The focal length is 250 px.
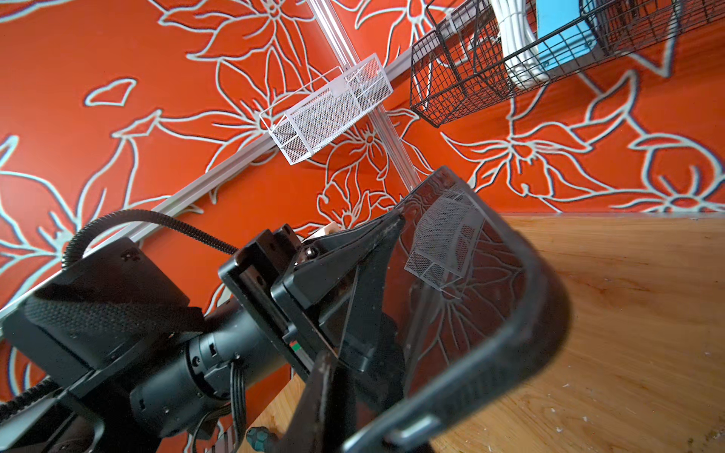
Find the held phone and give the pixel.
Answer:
[471,294]

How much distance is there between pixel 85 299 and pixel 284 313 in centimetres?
11.3

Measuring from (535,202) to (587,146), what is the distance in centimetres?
14.9

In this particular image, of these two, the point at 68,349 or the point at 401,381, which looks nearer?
the point at 401,381

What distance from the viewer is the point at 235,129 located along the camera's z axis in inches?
22.14

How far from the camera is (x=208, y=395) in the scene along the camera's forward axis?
17.1 cm

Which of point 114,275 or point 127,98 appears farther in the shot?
point 127,98

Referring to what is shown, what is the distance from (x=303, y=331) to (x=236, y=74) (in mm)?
592

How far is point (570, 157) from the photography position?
0.46m

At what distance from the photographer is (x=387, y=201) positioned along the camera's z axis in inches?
30.45

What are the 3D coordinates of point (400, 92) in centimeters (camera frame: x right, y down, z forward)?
(11.5, -30.4, 64.1)

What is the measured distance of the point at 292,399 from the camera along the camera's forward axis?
516mm

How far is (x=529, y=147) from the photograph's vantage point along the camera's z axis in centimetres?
49.7

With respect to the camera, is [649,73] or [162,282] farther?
[649,73]

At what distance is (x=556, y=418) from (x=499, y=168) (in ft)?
1.45

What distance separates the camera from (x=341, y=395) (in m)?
0.07

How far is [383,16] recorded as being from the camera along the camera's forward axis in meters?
0.55

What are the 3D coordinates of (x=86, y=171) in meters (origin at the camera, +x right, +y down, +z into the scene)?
(-0.475, -0.081, 0.448)
